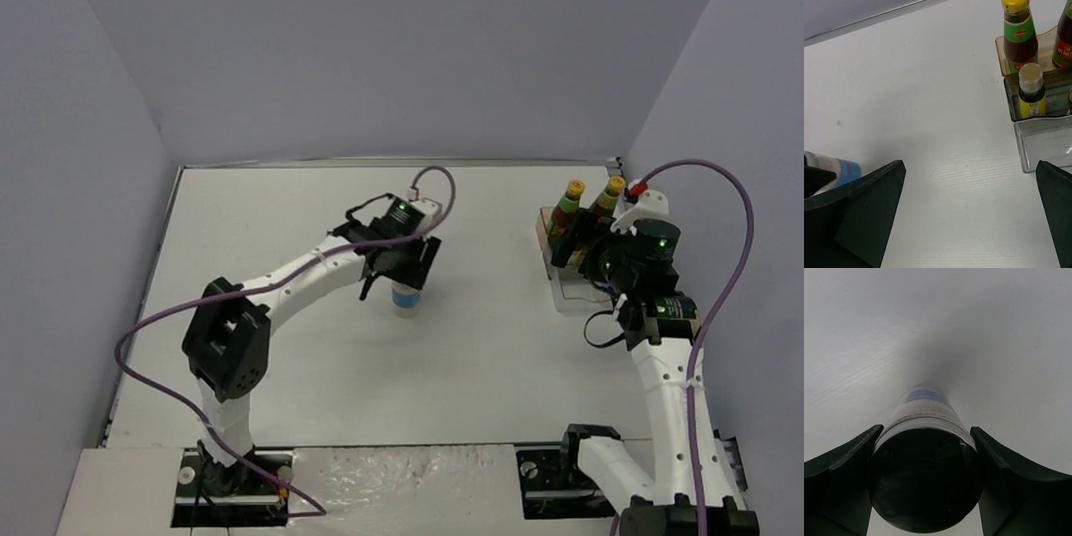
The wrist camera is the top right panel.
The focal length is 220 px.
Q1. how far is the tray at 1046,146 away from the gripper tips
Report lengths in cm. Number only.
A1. 26.6

